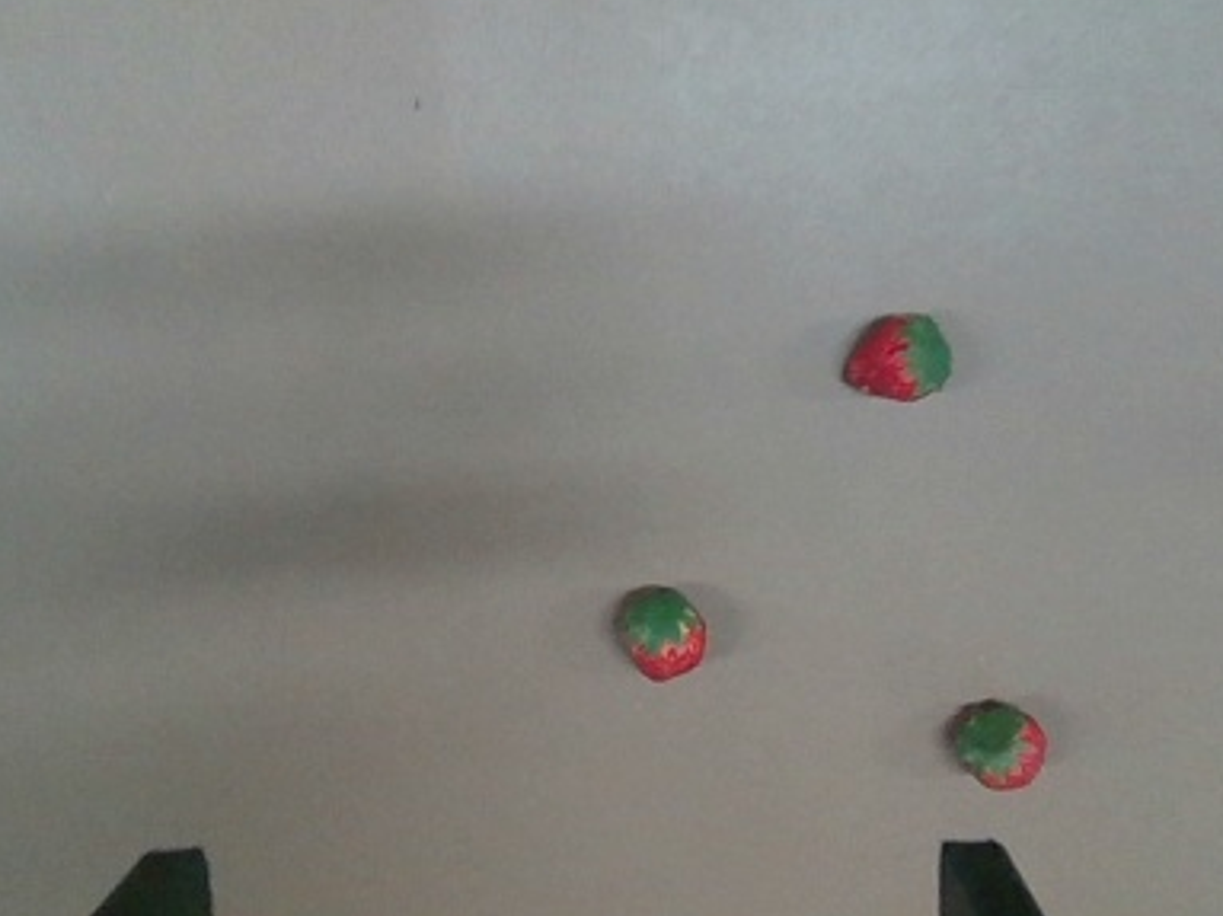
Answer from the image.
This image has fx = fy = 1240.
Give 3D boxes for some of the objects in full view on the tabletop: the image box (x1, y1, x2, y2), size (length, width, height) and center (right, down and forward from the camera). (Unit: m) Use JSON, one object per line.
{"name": "red strawberry", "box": [843, 313, 952, 402], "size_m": [0.034, 0.028, 0.026], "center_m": [0.102, -0.037, 0.437]}
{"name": "red strawberry", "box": [616, 587, 709, 683], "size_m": [0.030, 0.029, 0.024], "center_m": [0.019, 0.063, 0.466]}
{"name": "red strawberry", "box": [952, 699, 1051, 792], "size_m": [0.030, 0.028, 0.026], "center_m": [0.149, 0.109, 0.476]}

